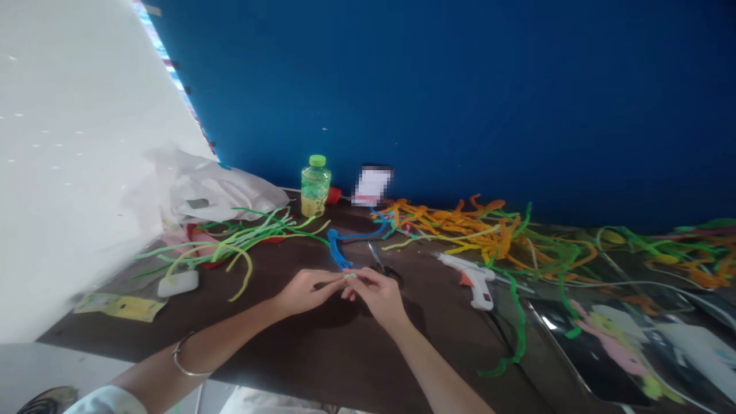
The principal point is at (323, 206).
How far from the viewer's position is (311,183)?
1.196ft

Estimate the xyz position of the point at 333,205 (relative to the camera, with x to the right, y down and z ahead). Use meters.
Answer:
(0.027, -0.005, 0.520)

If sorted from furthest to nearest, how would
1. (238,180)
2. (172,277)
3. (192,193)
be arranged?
(238,180) > (192,193) > (172,277)

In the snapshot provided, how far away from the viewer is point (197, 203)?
0.383 meters

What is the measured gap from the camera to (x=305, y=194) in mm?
397

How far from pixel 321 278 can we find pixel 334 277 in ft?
0.068

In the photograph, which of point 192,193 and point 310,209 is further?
point 310,209

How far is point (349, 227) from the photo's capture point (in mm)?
468

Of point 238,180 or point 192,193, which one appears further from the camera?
point 238,180

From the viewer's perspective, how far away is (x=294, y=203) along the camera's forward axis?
52.6 cm

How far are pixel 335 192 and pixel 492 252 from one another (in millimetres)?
413

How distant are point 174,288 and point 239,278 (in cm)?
9.8

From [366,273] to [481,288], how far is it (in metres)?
0.245

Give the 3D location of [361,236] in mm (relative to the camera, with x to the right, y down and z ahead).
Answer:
(87, 92, 422)

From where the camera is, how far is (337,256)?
0.371 meters

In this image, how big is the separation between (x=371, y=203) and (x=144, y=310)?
1.714 feet

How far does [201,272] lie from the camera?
1.133 feet

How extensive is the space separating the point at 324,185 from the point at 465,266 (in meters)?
0.363

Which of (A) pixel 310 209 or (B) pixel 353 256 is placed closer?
(B) pixel 353 256

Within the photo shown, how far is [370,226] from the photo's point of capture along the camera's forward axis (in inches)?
18.79

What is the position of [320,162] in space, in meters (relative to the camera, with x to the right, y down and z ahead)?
(-0.007, -0.109, 0.342)

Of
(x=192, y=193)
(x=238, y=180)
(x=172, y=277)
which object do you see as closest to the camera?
(x=172, y=277)

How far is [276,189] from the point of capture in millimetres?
473
